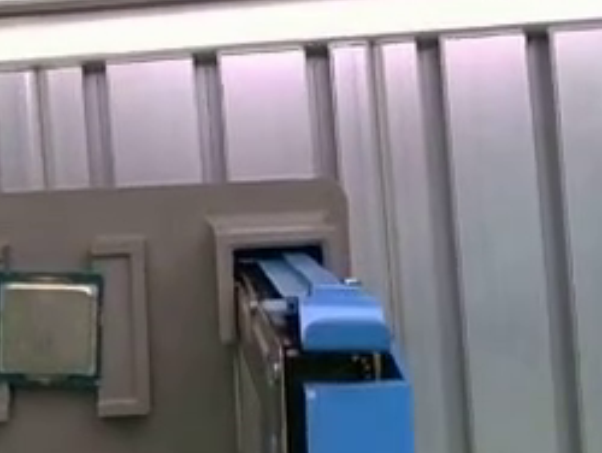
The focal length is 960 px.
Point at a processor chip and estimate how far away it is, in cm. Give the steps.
Location: (42, 314)
Edges: (46, 275), (46, 384)
Size in the image = 384 - 275 = 109 px
Physical size ≈ 3.6 cm
Depth = focal length * physical size / size in the image = 960 * 3.6 / 109 = 31.7 cm
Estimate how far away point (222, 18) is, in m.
0.338
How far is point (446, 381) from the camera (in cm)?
33.5
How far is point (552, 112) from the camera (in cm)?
34.2
